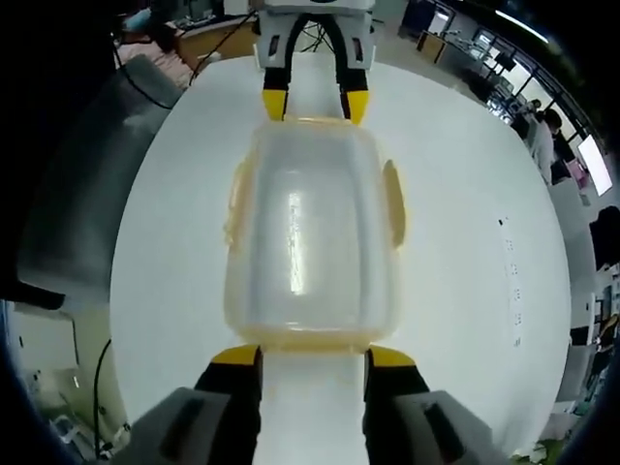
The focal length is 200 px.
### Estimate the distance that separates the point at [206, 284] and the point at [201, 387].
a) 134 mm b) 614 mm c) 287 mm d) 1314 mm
a

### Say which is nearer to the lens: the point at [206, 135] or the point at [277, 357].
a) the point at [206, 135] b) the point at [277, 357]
b

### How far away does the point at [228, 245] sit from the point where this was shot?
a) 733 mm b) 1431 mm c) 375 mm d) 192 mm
d

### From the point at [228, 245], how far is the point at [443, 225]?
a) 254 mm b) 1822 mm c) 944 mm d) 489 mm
a

